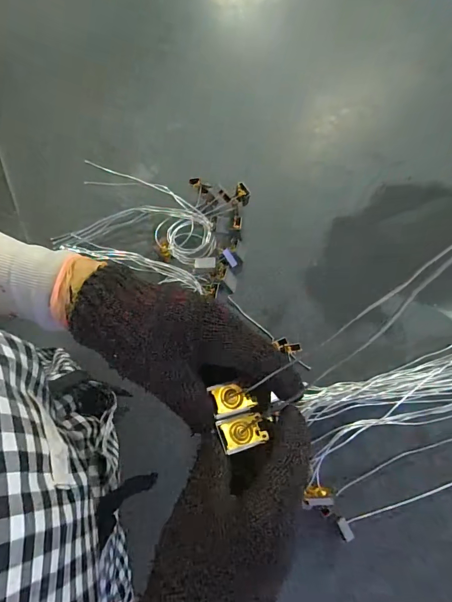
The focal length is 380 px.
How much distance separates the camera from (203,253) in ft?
1.958

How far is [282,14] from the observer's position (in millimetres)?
823

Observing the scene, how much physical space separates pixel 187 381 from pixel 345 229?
47.6 cm

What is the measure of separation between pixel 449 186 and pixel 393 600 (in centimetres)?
62.3

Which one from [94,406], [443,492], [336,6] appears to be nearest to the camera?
[94,406]

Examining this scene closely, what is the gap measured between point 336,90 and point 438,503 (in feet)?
2.313

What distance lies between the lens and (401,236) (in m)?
0.624

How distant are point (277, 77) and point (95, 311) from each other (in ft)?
2.522

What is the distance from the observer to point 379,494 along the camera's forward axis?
19.79 inches

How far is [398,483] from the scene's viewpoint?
50.3 cm

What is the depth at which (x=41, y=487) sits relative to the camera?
0.208 meters

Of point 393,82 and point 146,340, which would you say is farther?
point 393,82

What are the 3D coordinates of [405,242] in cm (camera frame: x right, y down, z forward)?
(29.6, -9.6, 62.0)

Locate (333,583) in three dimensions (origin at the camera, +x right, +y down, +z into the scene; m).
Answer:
(0.135, 0.356, 0.473)

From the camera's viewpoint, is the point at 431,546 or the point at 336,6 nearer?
the point at 431,546

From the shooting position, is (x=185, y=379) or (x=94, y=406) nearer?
(x=185, y=379)

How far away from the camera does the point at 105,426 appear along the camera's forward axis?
0.412 meters

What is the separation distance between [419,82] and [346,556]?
0.797 m

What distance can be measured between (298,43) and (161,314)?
0.812 meters

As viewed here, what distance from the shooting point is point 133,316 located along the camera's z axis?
25.2 centimetres

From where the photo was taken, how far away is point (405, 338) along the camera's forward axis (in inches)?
22.69

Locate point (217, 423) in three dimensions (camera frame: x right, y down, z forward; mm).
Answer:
(-7, 93, 284)

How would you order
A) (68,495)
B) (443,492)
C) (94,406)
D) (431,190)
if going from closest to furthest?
(68,495)
(94,406)
(443,492)
(431,190)
